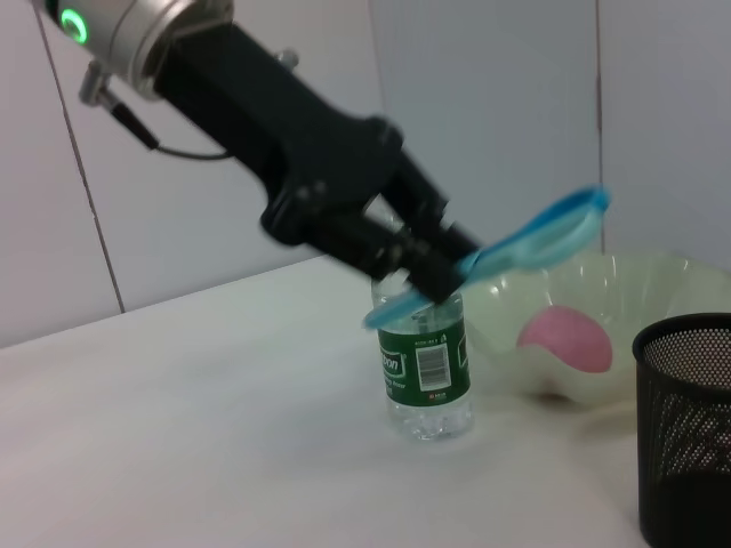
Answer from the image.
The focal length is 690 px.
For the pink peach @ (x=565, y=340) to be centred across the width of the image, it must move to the left.
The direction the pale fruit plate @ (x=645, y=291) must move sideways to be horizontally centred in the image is left.
